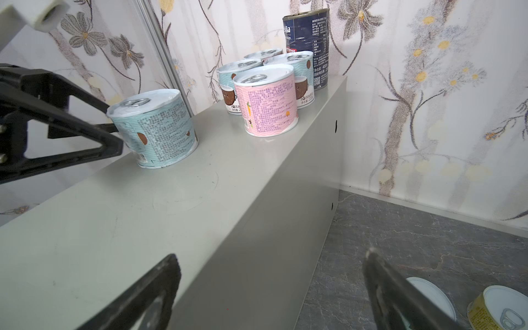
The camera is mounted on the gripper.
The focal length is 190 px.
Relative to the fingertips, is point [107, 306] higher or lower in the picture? lower
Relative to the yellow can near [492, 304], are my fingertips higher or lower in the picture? higher
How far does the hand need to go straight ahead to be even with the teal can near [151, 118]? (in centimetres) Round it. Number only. 12
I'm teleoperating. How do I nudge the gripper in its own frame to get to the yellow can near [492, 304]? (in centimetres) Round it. 36 right / 24 down / 10 forward
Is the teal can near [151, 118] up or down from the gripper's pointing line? up
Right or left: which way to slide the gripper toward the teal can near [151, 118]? left
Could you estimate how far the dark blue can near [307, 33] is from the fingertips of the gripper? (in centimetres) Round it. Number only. 30
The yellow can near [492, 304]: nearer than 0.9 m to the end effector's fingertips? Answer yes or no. yes
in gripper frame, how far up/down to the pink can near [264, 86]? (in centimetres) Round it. 6 up
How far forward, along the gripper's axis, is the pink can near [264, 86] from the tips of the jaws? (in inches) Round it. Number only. 6
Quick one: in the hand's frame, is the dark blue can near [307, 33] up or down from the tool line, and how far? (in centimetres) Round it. 12 up
